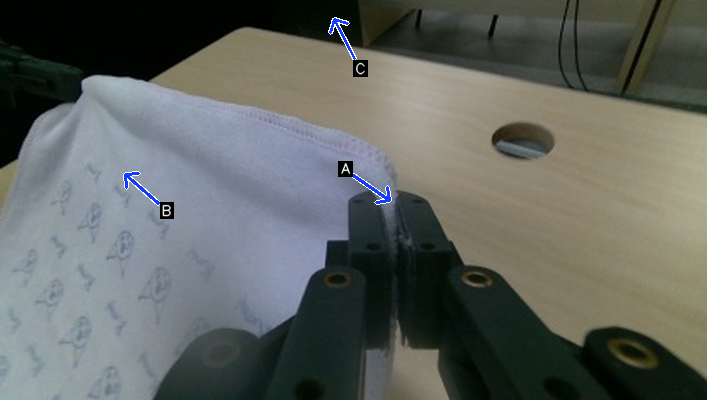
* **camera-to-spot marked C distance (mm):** 1249
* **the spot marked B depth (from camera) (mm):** 188
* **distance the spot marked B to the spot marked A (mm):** 151
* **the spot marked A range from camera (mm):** 111
